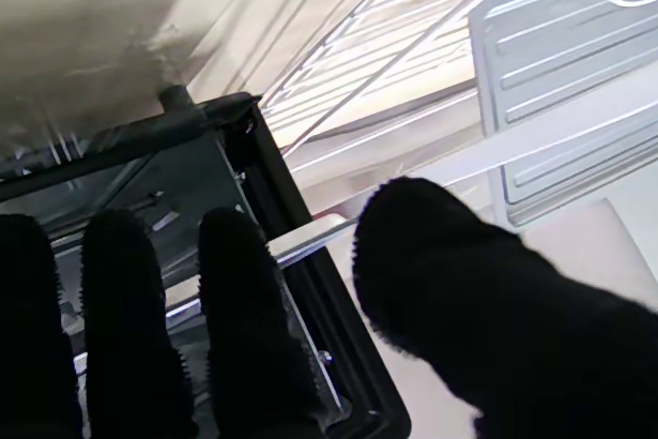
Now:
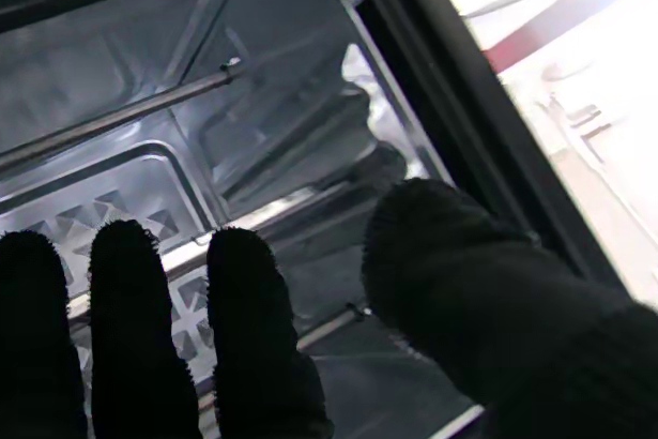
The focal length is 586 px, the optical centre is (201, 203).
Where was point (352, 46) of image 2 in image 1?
[238, 205]
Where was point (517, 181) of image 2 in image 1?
[336, 301]
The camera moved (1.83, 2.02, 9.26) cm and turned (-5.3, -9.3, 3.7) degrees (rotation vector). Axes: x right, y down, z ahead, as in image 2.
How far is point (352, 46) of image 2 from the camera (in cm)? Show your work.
In image 1: (238, 205)
Lens distortion: small
Without the rotation = (238, 205) rotated by (5.3, 9.3, -3.7) degrees = (334, 144)
Parallax in y = 144 - 46 = 98 px
Pixels from centre = 144 - 203 = -59 px
Depth = (focal length · move down - pixels from centre · move ahead) / parallax = (586 · 2.02 - (-59) · 9.26) / 98 = (1183.72 - (-546.34)) / 98 = 1730.06 / 98 = 17.7 cm
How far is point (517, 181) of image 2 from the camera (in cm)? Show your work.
In image 1: (336, 301)
Lens distortion: small
Without the rotation = (336, 301) rotated by (5.3, 9.3, -3.7) degrees = (444, 237)
Parallax in x = 444 - 517 = -73 px
Pixels from centre = 444 - 201 = 243 px
Depth = (focal length · move right - pixels from centre · move ahead) / parallax = (586 · 1.83 - 243 · 9.26) / (-73) = (1072.38 - 2250.18) / (-73) = -1177.8 / (-73) = 16.1 cm
